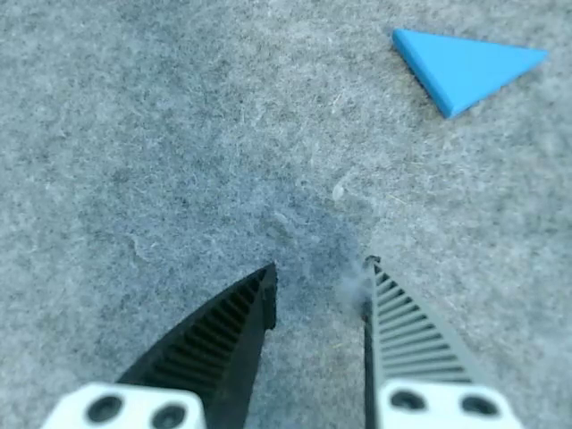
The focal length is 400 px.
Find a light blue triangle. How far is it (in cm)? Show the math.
Position in the image: (465, 67)
Edges: (458, 113), (469, 39)
Apparent span = √((469 - 458)² + (113 - 39)²) = 75 px
True span ≈ 2.4 cm
Depth = focal length × true span / apparent span = 400 × 2.4 / 75 = 12.8 cm
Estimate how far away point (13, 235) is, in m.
0.150
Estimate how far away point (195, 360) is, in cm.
9.0
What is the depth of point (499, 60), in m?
0.126
